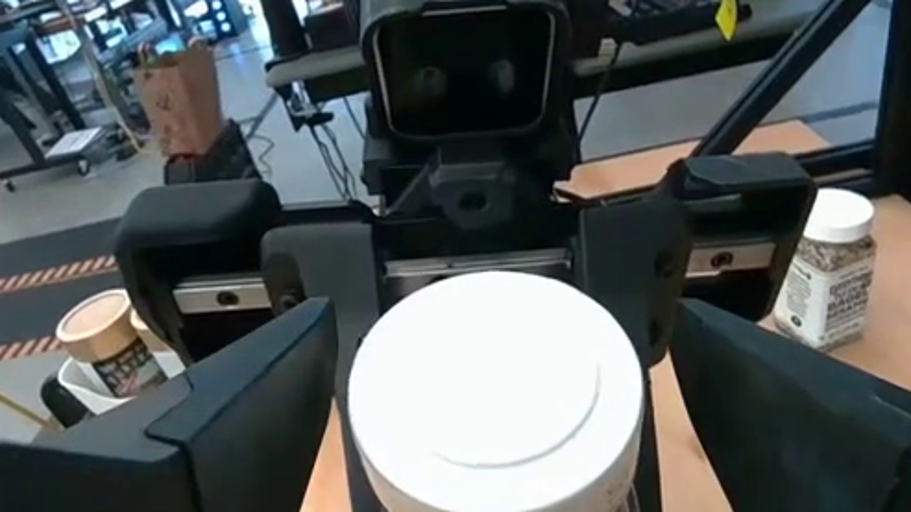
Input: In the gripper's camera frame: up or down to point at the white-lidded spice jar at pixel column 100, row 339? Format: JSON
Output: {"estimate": "down"}
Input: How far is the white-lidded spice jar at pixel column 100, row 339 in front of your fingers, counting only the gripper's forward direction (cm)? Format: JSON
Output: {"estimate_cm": 29.0}
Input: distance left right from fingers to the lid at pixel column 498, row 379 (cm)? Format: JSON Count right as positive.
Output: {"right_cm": -0.3}
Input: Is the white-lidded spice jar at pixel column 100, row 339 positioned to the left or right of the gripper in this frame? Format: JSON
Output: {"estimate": "left"}
